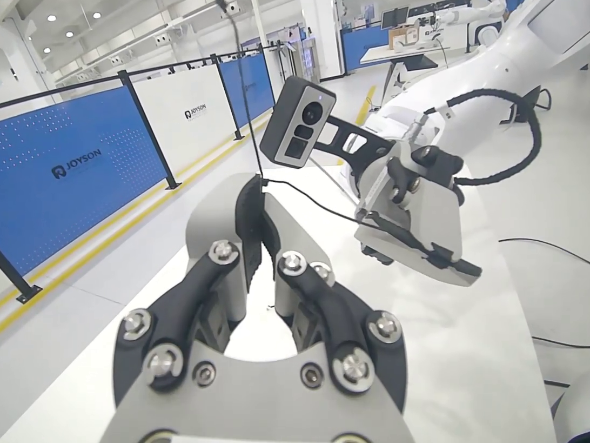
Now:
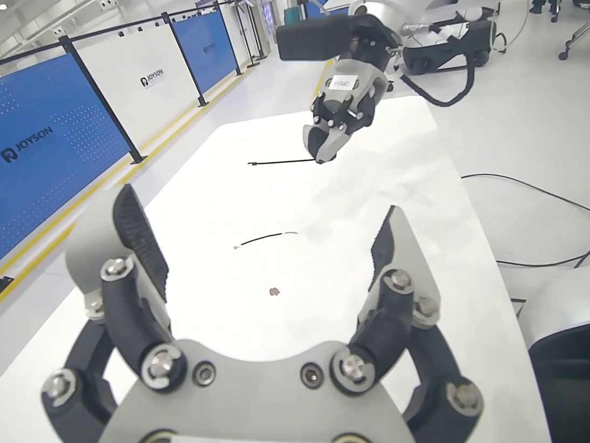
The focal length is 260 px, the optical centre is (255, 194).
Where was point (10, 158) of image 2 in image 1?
[59, 175]
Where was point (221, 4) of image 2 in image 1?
[265, 48]
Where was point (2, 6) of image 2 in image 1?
[69, 34]
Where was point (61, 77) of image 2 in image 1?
[115, 104]
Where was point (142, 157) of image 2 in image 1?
[177, 183]
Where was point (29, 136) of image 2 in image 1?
[79, 156]
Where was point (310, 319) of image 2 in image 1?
hidden
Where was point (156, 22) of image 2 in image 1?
[204, 62]
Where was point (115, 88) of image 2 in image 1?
[160, 118]
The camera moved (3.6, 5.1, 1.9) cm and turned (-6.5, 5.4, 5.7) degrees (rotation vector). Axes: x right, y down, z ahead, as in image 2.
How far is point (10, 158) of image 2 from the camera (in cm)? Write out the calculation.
In image 1: (59, 175)
Lens distortion: too large to triangulate
Depth ≈ 163.8 cm
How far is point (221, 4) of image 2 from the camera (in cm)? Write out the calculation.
In image 1: (265, 48)
Lens distortion: small
Without the rotation = (265, 48) rotated by (6.5, -5.4, -5.7) degrees = (223, 7)
Shift in y = 7 - 4 = 3 px, too small to triangulate
Depth ≈ 395.4 cm
